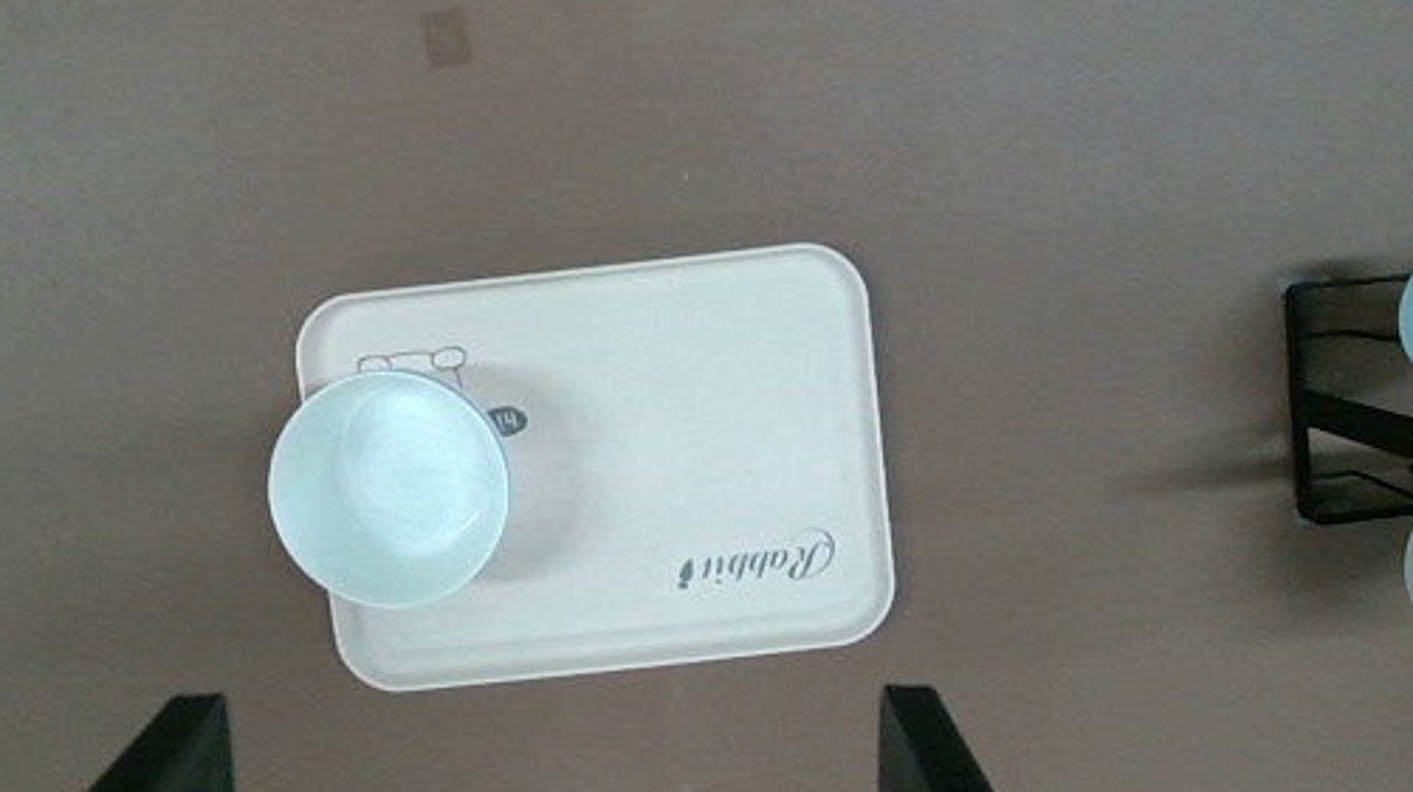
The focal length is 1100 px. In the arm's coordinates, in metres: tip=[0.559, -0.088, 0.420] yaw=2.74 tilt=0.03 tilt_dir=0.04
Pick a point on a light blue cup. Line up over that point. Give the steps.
Light blue cup: at (384, 466)
Where the gripper would land: (631, 333)
Gap right in the image ≈ -0.131 m
Gap up in the image ≈ -0.067 m
Image right, in the arm's axes = (cos(yaw), sin(yaw)) = (cos(2.74), sin(2.74)) = (-0.920, 0.391)
Image up, in the arm's axes = (-sin(yaw), cos(yaw)) = (-0.391, -0.920)
Move = gap right * image right + gap up * image up = -0.131 * (-0.920, 0.391) + (-0.067) * (-0.391, -0.920) = (0.147, 0.010) m
Goal = tip + move = (0.559, -0.088) + (0.147, 0.010) = (0.706, -0.078) m
Length of the move = sqrt(0.147^2 + 0.010^2) = 0.147 m
Lined up to begin with (within 0.02 m)? 0.147 >= 0.02, so no
